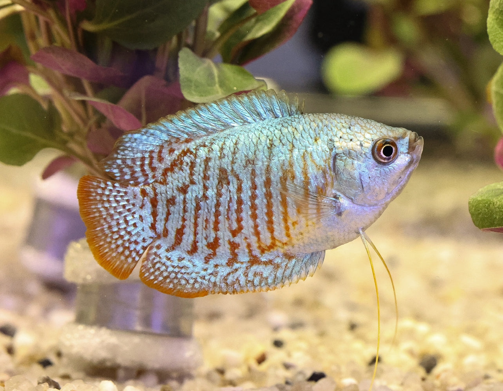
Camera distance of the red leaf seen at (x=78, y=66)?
14.2 centimeters
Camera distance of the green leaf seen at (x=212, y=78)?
13.9 centimeters
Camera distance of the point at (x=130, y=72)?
14.9 centimeters
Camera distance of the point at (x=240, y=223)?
12.4 centimeters
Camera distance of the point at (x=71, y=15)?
14.8 centimeters
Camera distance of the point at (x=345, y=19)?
18.4 centimeters
